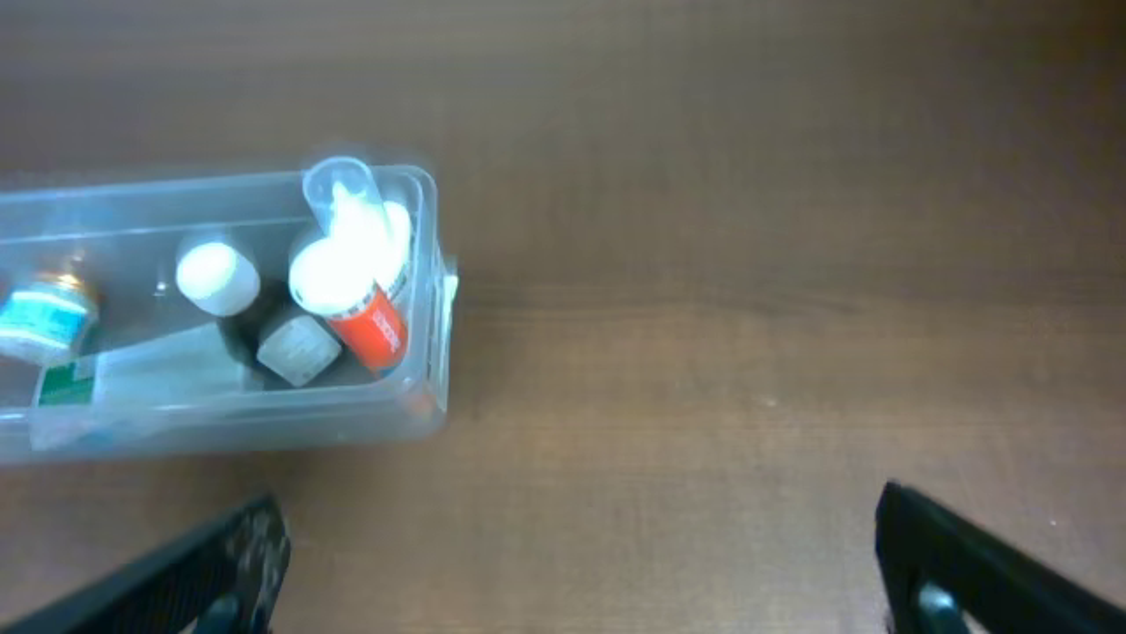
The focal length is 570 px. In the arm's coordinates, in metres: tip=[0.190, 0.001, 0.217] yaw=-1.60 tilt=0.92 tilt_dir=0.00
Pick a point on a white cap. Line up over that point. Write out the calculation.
White cap: pixel (217, 273)
Going straight down, the gripper lands at: (577, 590)
Offset right in the picture ~ -0.163 m
Offset up in the picture ~ 0.126 m
Picture right, in the arm's axes = (cos(yaw), sin(yaw)) = (cos(-1.60), sin(-1.60)) = (-0.029, -1.000)
Picture up, in the arm's axes = (-sin(yaw), cos(yaw)) = (1.000, -0.029)
Move = offset right * picture right + offset up * picture up = -0.163 * (-0.029, -1.000) + 0.126 * (1.000, -0.029) = (0.131, 0.159) m
New position = tip + move = (0.190, 0.001) + (0.131, 0.159) = (0.321, 0.160) m
Distance to move = sqrt(0.131**2 + 0.159**2) = 0.206 m
Already lined up (within 0.02 m)? 0.206 >= 0.02, so no
